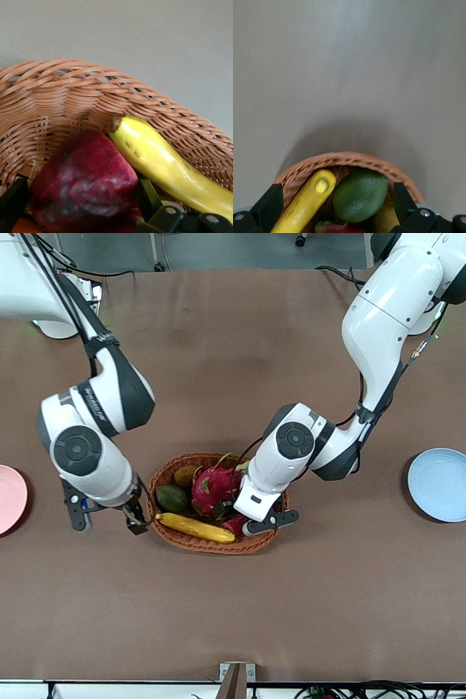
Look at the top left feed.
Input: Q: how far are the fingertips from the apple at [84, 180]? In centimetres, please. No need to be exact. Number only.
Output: 5
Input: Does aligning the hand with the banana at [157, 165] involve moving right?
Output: Yes
